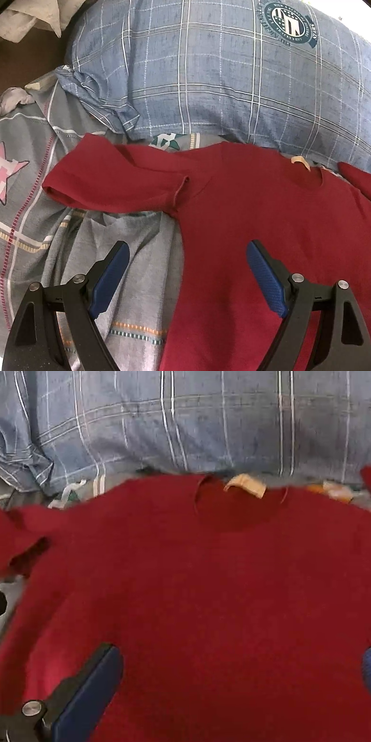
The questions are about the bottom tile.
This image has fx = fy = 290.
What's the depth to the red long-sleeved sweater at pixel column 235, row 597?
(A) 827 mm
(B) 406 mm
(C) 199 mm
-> C
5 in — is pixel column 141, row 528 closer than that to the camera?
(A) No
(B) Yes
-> A
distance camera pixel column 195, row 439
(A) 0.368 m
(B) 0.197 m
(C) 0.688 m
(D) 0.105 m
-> A
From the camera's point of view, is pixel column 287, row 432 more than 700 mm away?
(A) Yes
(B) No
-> B
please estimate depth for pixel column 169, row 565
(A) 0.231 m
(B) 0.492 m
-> A
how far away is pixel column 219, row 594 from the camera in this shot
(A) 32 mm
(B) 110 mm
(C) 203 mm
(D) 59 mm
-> C
